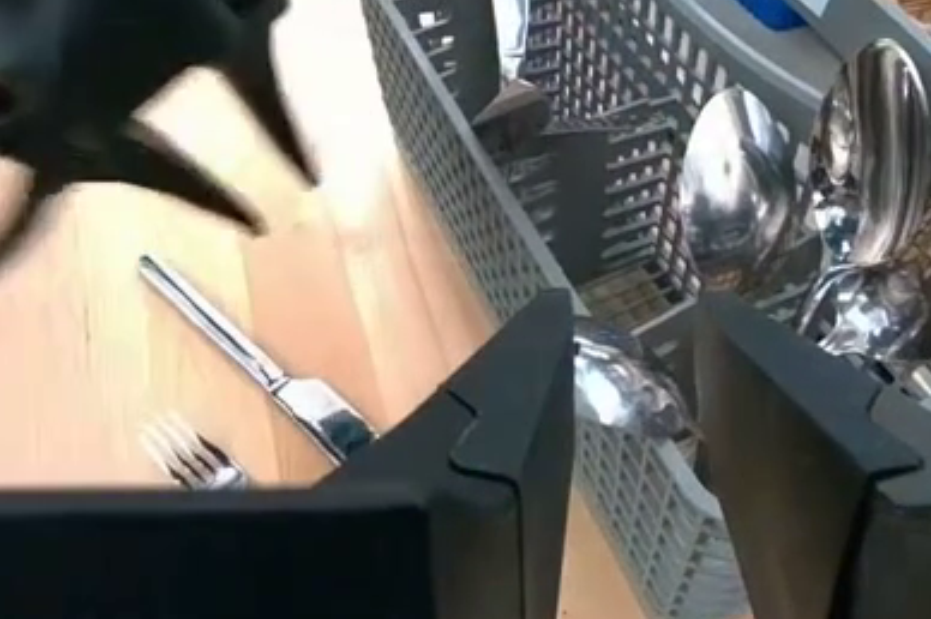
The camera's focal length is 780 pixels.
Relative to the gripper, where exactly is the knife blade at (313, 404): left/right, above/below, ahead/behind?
That's 11.9cm to the left, 15.0cm down and 19.1cm forward.
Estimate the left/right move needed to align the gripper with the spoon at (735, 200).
Approximately 3.6cm to the right.
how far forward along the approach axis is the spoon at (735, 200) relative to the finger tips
Roughly 10.1cm.
